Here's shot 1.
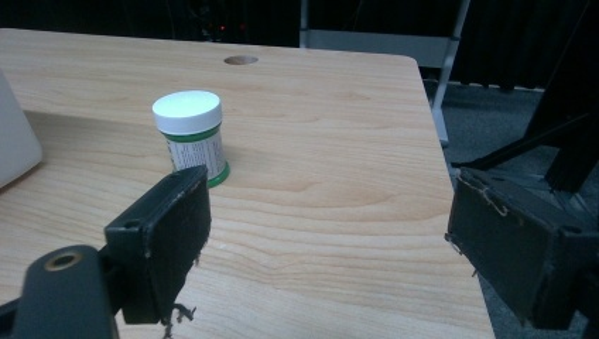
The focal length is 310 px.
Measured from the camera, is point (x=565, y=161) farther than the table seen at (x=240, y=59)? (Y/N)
Y
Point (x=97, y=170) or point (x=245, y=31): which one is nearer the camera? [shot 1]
point (x=97, y=170)
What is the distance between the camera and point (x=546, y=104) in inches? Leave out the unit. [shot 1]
44.1
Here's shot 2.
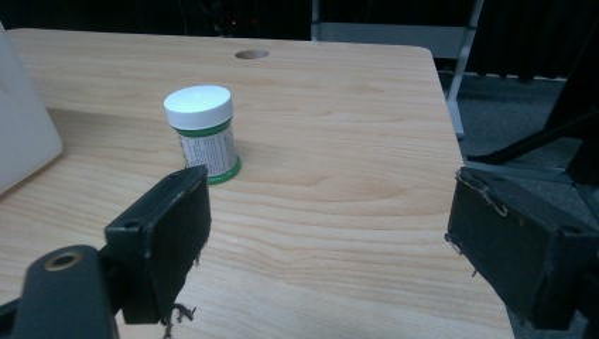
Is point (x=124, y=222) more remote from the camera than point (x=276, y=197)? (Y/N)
N
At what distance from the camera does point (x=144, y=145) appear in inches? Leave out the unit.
9.8
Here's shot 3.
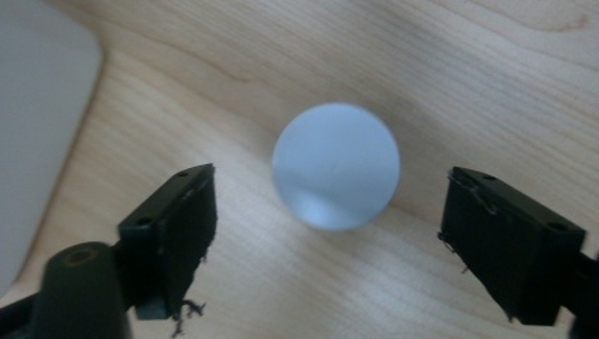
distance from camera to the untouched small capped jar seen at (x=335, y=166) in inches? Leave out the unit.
3.8
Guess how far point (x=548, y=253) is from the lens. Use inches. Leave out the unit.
2.5
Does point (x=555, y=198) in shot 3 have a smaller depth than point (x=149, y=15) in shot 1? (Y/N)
Y
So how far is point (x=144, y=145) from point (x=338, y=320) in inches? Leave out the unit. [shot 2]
8.0
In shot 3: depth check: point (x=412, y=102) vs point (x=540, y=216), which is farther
point (x=412, y=102)
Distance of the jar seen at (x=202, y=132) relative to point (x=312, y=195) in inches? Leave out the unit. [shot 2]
3.0
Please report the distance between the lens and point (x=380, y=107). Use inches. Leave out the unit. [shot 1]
12.4
